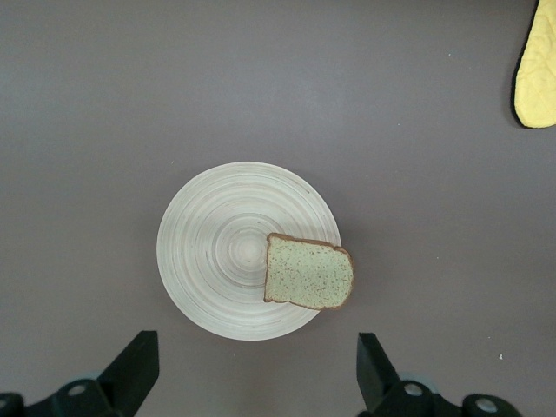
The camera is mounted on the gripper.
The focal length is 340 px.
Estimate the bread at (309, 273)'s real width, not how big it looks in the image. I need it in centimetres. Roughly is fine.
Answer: Roughly 14 centimetres.
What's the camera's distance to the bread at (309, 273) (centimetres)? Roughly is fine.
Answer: Around 53 centimetres.
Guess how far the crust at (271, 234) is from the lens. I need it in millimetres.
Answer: 549 millimetres from the camera.
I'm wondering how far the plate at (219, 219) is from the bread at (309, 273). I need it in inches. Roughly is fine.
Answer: Roughly 7 inches.
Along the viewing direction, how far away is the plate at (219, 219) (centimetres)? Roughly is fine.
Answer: Approximately 56 centimetres.
